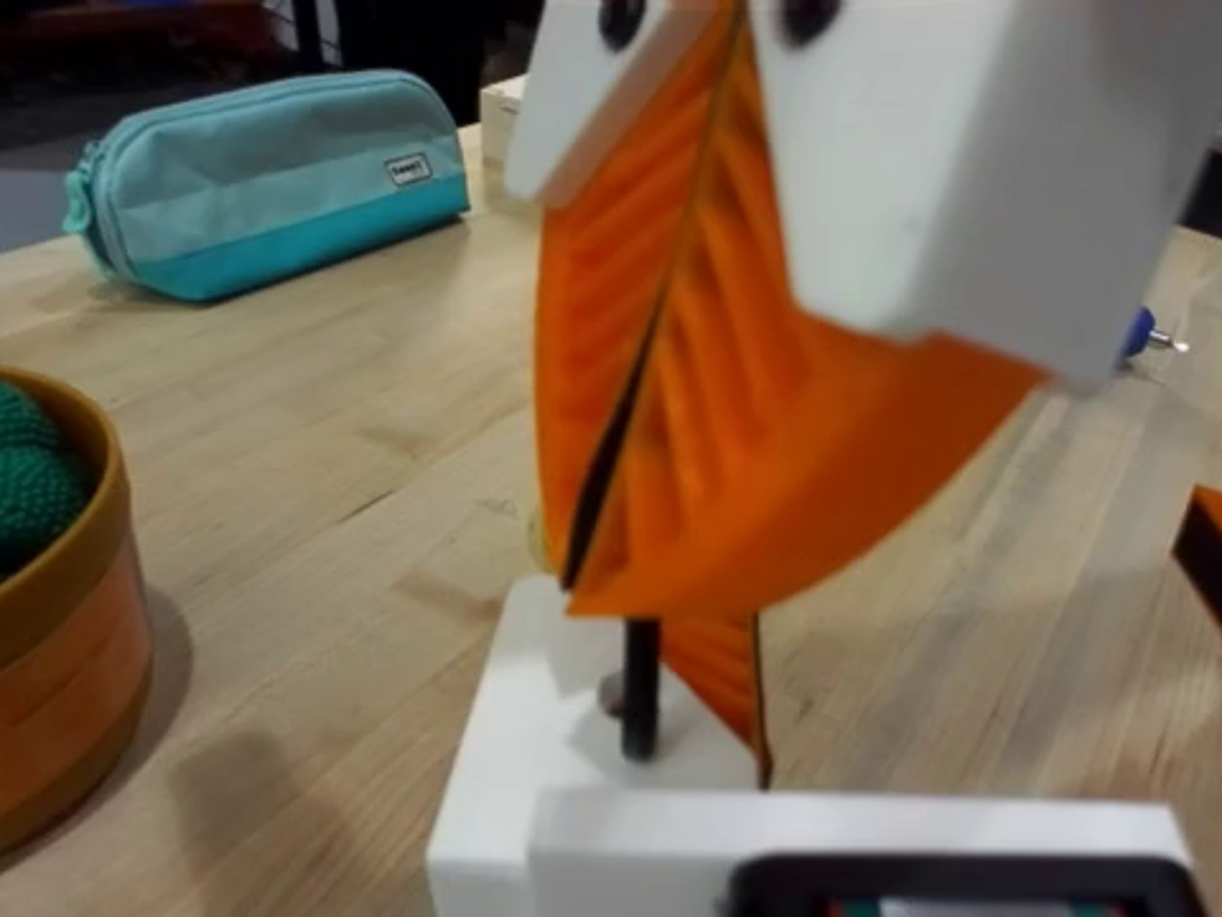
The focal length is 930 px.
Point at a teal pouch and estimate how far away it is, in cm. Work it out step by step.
Pixel: (266, 166)
Endpoints: (68, 231), (457, 142)
Size in pixels = √((457 - 68)² + (231 - 142)²) = 399 px
Real size ≈ 22.1 cm
Distance from the camera = focal length × real size / size in pixels = 930 × 22.1 / 399 = 51.5 cm
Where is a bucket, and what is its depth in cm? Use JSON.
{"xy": [47, 666], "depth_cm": 24.3}
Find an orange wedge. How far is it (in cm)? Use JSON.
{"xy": [706, 668], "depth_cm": 12.4}
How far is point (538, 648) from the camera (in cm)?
13.0
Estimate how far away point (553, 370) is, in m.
0.151
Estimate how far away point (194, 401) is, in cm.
44.1
